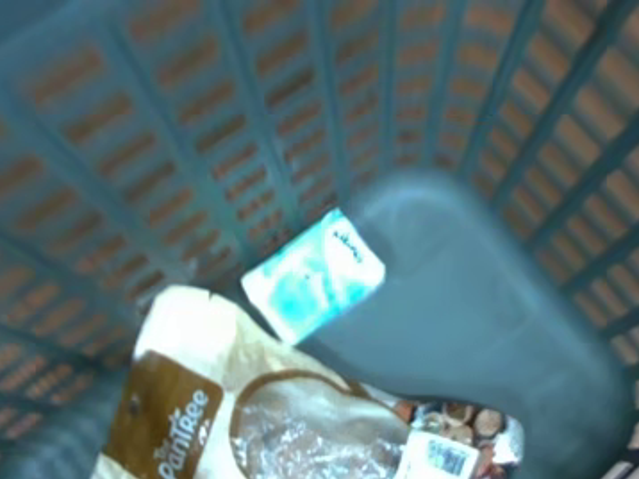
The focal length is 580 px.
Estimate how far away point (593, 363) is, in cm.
36.5
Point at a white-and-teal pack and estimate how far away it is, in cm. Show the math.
Location: (325, 270)
Edges: (265, 315), (363, 243)
Apparent size = √((363 - 265)² + (315 - 243)²) = 122 px
True size ≈ 7.3 cm
Depth = focal length × true size / apparent size = 580 × 7.3 / 122 = 34.7 cm
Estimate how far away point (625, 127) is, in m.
0.24
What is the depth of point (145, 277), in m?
0.29
